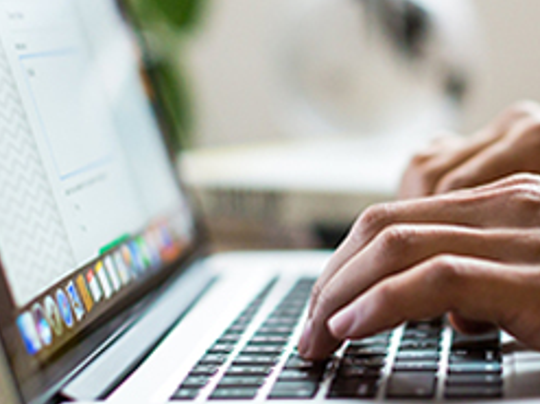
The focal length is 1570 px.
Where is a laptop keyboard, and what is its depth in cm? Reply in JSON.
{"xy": [346, 370], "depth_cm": 56.9}
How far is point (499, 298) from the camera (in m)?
0.557
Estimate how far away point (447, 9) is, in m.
1.083
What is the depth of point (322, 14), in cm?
109.2
